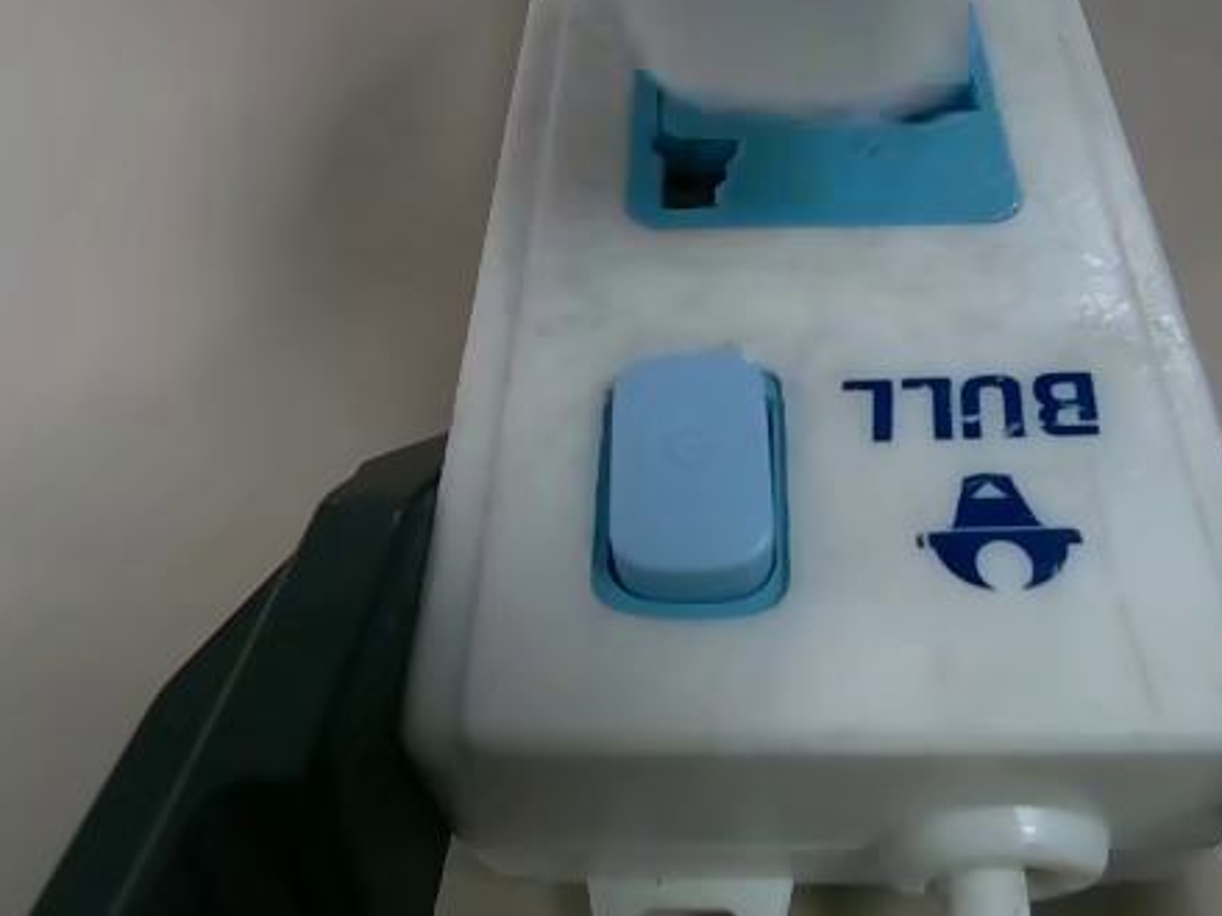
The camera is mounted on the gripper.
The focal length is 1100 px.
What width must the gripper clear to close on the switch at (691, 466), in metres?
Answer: Somewhere near 0.011 metres.
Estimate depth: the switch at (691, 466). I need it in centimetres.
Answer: That's 7.5 centimetres.
